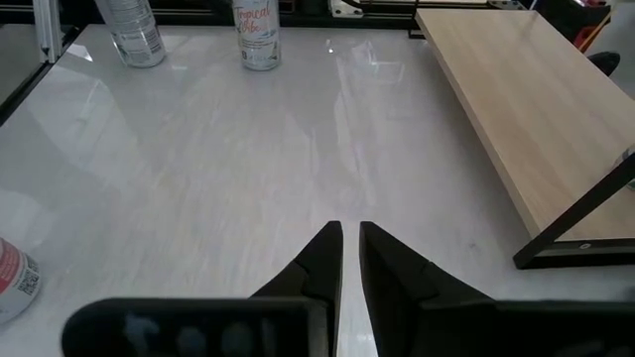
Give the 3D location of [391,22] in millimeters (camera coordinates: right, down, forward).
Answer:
(115, -263, 530)

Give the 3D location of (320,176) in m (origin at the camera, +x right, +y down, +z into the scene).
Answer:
(-0.001, -0.005, 0.331)

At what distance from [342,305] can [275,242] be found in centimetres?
7.8

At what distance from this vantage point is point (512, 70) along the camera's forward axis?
0.39 meters

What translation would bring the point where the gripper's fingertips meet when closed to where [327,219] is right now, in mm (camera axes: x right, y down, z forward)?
(-5, 17, 188)

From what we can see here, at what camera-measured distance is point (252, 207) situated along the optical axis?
11.90 inches

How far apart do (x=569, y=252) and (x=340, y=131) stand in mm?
243

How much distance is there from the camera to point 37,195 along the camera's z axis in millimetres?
299

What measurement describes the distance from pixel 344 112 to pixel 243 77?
150mm

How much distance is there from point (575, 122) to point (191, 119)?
16.49 inches

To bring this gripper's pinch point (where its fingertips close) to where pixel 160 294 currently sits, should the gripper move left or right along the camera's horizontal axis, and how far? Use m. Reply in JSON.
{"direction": "left", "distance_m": 0.135}

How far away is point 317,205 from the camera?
30.7cm

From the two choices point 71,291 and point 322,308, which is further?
point 71,291

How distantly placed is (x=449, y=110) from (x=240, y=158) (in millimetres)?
266

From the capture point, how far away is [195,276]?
0.841 feet

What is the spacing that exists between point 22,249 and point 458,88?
1.469 ft

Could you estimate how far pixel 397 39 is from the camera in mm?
520

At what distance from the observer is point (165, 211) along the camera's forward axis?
0.29m

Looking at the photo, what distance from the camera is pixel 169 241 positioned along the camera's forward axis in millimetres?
276

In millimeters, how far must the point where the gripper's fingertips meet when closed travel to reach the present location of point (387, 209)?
205

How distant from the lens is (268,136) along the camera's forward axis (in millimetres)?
364

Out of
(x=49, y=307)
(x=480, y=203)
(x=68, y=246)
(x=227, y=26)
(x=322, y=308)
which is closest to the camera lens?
(x=322, y=308)

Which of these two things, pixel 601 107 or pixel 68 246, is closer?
pixel 68 246

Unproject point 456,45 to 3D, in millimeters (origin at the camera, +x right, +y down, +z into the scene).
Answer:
(177, -179, 421)

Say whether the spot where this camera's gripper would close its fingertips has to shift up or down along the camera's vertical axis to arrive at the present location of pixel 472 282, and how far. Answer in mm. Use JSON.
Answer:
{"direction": "down", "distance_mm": 66}

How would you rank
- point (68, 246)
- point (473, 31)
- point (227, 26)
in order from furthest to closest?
point (227, 26), point (473, 31), point (68, 246)

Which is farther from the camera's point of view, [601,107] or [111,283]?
[601,107]
